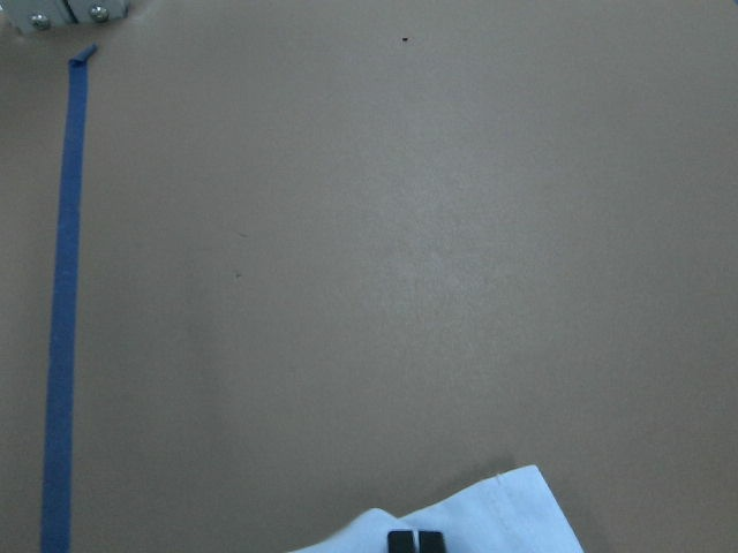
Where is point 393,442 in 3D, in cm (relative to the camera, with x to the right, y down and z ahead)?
(0.9, 6.3, 20.0)

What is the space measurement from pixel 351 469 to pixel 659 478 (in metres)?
0.113

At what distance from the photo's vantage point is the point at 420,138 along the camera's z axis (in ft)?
0.906

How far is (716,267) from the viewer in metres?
0.239

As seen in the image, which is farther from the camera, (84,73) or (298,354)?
(84,73)

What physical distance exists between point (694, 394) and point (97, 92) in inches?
12.78

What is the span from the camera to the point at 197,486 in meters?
0.193

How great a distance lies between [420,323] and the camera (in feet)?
0.738

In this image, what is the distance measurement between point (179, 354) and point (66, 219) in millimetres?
93

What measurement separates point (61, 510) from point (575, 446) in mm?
188

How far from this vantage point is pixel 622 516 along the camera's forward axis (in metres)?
0.188

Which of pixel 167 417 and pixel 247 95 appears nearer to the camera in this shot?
pixel 167 417

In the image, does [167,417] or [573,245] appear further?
[573,245]

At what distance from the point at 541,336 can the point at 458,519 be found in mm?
81

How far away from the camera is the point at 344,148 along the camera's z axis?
273 mm

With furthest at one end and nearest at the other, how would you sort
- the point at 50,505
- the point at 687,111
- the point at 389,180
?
the point at 687,111 > the point at 389,180 > the point at 50,505

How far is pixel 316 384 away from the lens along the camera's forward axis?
212mm

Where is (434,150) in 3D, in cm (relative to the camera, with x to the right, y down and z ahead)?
(3.3, -6.4, 27.2)

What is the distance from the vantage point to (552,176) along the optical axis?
0.264m

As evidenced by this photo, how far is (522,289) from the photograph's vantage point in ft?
0.764

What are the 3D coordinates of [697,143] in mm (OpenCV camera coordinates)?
(169, -68, 275)

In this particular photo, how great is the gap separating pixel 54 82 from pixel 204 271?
0.158 m

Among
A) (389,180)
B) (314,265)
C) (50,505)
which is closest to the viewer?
(50,505)
